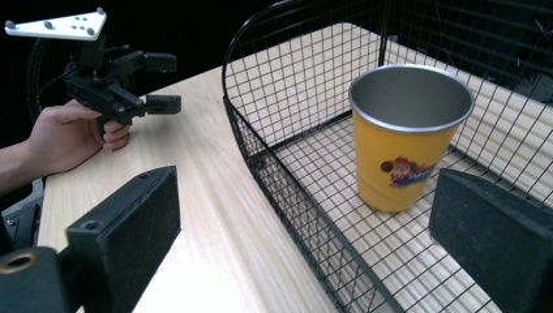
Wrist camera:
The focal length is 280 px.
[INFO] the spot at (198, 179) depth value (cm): 34.5
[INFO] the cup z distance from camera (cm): 18.9
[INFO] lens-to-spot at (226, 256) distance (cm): 27.0
